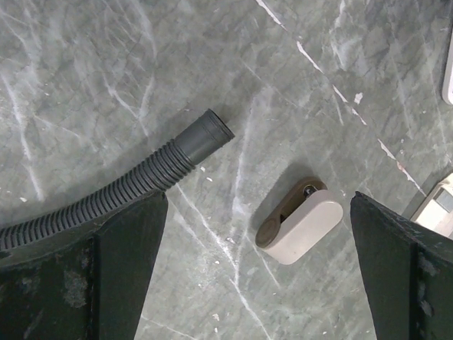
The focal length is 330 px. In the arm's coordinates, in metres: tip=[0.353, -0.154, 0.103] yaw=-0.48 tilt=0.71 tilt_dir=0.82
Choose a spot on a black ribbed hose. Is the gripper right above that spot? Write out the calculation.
Black ribbed hose: at (172, 161)
Going straight down, the gripper lands at: (233, 156)
Gap right in the picture ≈ -0.040 m
Gap up in the picture ≈ 0.003 m
Picture right, in the arm's axes = (cos(yaw), sin(yaw)) = (cos(-0.48), sin(-0.48)) = (0.887, -0.462)
Picture up, in the arm's axes = (-sin(yaw), cos(yaw)) = (0.462, 0.887)
Move = gap right × picture right + gap up × picture up = -0.040 × (0.887, -0.462) + 0.003 × (0.462, 0.887) = (-0.034, 0.021) m
Goal = tip + move = (0.353, -0.154) + (-0.034, 0.021) = (0.319, -0.133) m
Distance to move = √((-0.034)² + 0.021²) = 0.040 m
Lined up (within 0.02 m)? 0.040 ≥ 0.02, so no
